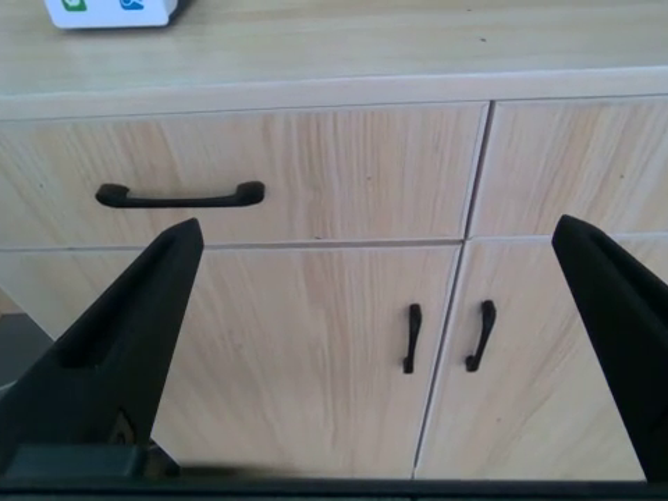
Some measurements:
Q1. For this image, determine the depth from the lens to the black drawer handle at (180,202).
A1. It's about 0.348 metres away.

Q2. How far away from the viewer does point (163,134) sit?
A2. Depth: 0.320 metres.

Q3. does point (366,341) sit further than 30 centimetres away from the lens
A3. yep

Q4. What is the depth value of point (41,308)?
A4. Close to 0.497 metres.

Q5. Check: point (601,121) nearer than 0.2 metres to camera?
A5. nope

